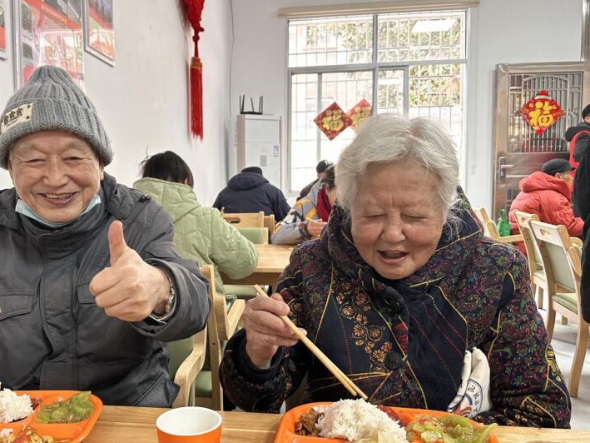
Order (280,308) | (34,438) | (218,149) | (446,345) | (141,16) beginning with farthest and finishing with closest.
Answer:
1. (218,149)
2. (141,16)
3. (446,345)
4. (280,308)
5. (34,438)

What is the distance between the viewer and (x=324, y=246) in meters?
1.39

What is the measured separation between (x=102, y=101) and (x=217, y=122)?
3802 mm

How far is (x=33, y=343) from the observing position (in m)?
1.19

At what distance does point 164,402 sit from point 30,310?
0.38 metres

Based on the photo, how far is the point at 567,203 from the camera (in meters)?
4.59

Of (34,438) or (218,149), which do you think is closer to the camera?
(34,438)

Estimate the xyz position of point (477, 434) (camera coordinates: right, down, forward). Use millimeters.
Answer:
(269, 318, 885)

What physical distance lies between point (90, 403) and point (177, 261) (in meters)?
0.44

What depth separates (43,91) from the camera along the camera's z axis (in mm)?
1225

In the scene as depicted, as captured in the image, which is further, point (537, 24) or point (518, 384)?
point (537, 24)

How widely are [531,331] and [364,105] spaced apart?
6410mm

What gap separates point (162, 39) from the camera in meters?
4.00

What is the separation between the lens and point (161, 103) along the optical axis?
3957 millimetres

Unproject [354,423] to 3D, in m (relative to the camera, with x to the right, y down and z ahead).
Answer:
(0.09, 0.31, 0.88)

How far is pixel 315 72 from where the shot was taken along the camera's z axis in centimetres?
745

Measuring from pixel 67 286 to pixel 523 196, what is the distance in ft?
13.6

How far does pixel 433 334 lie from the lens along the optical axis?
1277 millimetres

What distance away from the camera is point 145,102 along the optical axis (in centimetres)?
353

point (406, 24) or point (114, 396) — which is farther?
point (406, 24)

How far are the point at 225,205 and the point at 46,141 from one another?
11.3 ft

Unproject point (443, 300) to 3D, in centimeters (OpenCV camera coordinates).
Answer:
(32, 17, 129)

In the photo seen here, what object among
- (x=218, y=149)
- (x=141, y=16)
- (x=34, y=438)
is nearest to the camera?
(x=34, y=438)
